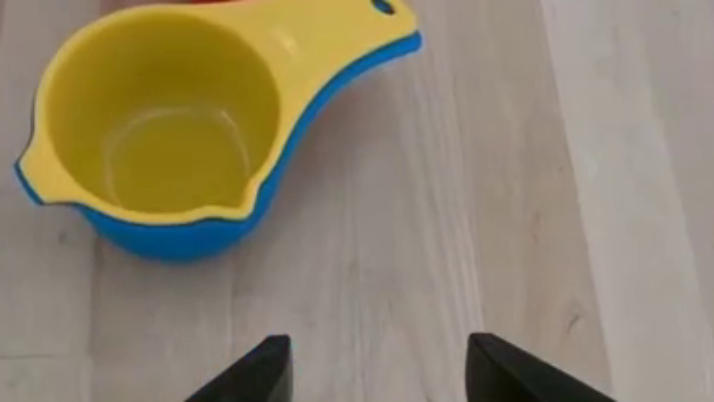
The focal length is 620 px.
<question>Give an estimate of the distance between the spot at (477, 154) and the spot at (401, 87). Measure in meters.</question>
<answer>Best guess: 0.04 metres.</answer>
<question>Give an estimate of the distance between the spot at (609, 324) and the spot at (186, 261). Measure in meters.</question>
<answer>Best guess: 0.16 metres.</answer>
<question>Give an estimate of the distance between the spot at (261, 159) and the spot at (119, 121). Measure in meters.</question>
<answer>Best guess: 0.05 metres.</answer>
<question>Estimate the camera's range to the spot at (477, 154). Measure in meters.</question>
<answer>About 0.26 metres from the camera.</answer>
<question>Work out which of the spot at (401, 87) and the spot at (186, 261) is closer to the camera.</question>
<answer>Looks like the spot at (186, 261).</answer>
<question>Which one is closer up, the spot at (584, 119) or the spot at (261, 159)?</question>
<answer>That's the spot at (261, 159).</answer>
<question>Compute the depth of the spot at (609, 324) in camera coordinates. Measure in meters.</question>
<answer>About 0.24 metres from the camera.</answer>
